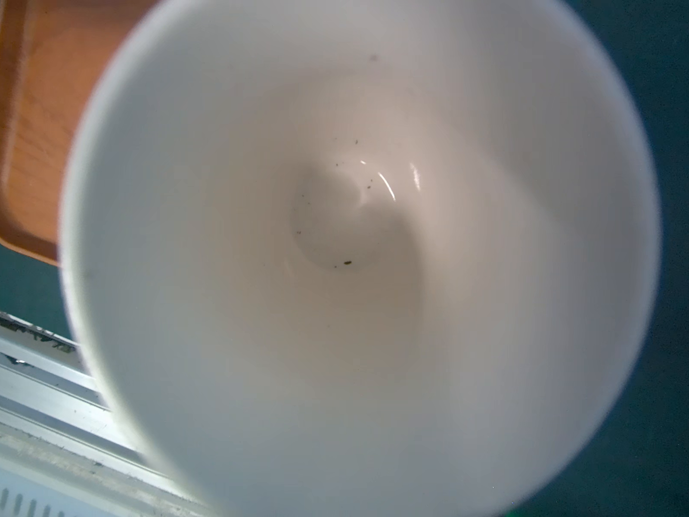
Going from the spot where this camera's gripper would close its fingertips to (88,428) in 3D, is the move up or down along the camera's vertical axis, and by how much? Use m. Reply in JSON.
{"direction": "down", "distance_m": 0.068}

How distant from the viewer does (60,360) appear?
0.197m

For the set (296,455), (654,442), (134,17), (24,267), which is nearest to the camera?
(296,455)

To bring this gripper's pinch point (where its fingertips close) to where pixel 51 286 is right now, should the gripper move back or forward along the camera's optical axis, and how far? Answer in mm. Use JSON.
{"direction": "forward", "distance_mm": 91}

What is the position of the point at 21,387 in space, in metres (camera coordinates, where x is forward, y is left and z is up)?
(0.199, 0.229, -0.085)

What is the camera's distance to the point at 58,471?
0.677 ft

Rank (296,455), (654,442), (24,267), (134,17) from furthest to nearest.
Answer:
(654,442)
(24,267)
(134,17)
(296,455)

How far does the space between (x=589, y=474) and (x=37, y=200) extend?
0.402 meters

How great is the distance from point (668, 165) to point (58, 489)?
45.4 cm

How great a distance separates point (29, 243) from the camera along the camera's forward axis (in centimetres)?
17.7

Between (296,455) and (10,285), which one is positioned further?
(10,285)

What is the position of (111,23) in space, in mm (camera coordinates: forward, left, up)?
(163, 144, 136)

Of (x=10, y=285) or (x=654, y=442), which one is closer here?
(x=10, y=285)

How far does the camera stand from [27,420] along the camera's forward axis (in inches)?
7.95

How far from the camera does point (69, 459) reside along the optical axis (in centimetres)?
20.6

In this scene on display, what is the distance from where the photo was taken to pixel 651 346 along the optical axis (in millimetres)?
201

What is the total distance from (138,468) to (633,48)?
41.0 cm

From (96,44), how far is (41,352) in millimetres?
197

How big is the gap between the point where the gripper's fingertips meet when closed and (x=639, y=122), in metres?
0.234

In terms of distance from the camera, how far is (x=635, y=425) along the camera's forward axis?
208 mm

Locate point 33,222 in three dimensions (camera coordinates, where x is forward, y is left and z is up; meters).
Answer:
(0.178, 0.205, 0.022)

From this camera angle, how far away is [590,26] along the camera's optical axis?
0.562ft

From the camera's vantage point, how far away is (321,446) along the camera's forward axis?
75 mm

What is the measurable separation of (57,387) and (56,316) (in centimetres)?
4.9

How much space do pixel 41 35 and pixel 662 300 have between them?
0.421 metres

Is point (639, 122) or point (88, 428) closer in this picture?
point (639, 122)

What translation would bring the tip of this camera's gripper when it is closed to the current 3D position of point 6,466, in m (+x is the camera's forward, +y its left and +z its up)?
(0.108, 0.237, -0.096)
